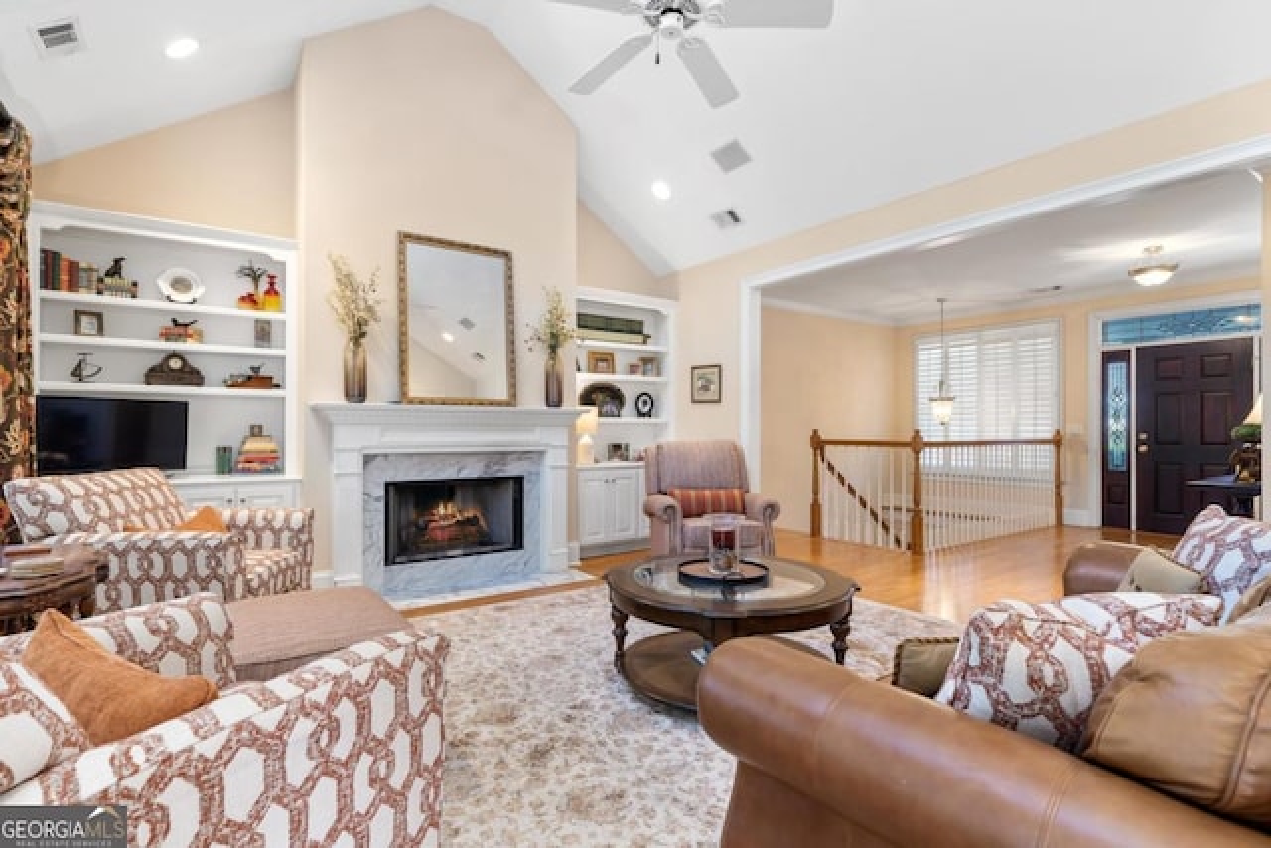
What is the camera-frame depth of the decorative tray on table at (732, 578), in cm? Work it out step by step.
Opposite edges: (677, 573), (768, 573)
True size across the view: about 39.5 cm
Size in the image = 768 - 677 = 91 px
Focal length: about 630 px
Depth = focal length * true size / size in the image = 630 * 39.5 / 91 = 273.5 cm
